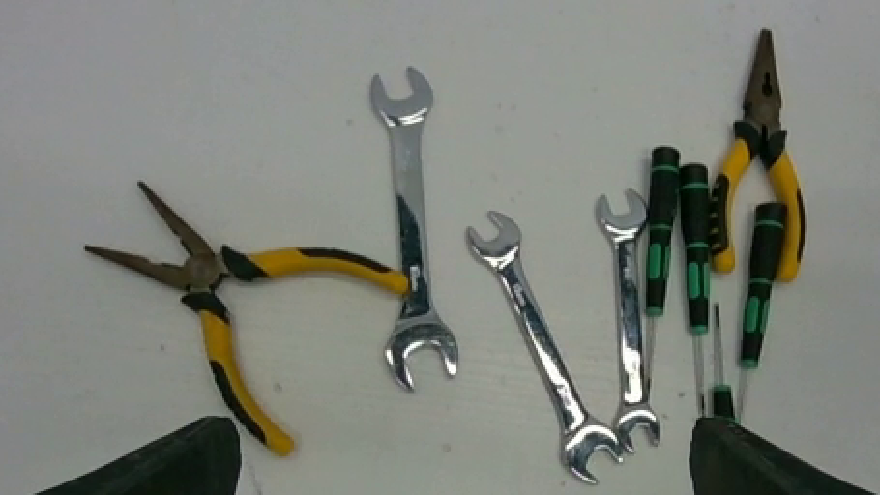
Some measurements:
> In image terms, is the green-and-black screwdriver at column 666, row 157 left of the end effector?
no
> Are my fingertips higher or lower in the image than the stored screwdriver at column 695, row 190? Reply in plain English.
The fingertips are lower in the image.
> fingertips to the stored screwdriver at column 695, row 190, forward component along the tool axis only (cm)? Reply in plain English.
Looking down the gripper's axis, the fingertips are behind the stored screwdriver at column 695, row 190 by 26.1 cm.
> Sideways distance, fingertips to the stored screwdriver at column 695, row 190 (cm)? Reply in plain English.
Laterally, the stored screwdriver at column 695, row 190 lies away from the gripper tips by 12.1 cm right.
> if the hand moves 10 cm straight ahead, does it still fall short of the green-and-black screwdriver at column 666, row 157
yes
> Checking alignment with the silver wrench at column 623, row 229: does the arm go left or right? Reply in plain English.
To grasp the silver wrench at column 623, row 229, the jaws have to slide right.
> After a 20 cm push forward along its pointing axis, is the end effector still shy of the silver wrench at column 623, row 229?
yes
